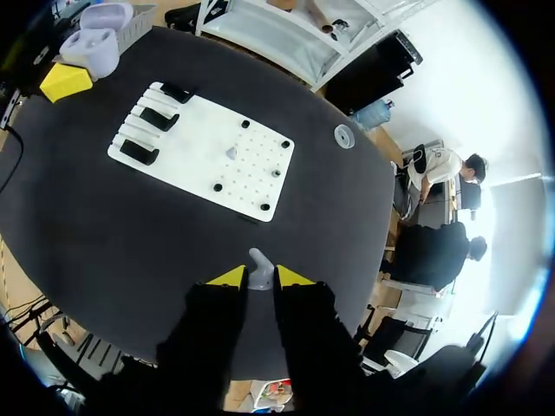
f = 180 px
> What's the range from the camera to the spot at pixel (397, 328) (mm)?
908 mm
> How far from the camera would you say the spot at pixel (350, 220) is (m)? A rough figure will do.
0.38 m
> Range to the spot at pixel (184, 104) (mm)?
256 mm
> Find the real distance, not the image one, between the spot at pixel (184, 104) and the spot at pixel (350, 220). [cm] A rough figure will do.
41 cm
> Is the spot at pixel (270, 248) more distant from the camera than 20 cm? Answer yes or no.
yes
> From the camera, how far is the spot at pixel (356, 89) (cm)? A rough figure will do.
120 cm
